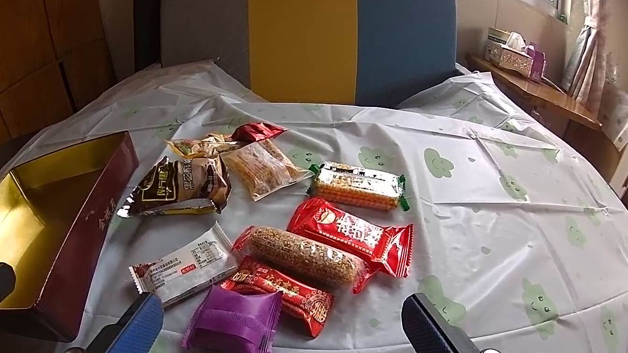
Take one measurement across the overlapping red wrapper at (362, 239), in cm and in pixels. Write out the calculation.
Physical size ≈ 11.2 cm
Edges: (291, 219), (410, 254)
Apparent size = √((410 − 291)² + (254 − 219)²) = 124 px
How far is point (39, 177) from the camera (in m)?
0.349
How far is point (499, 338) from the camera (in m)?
0.163
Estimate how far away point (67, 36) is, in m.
0.846
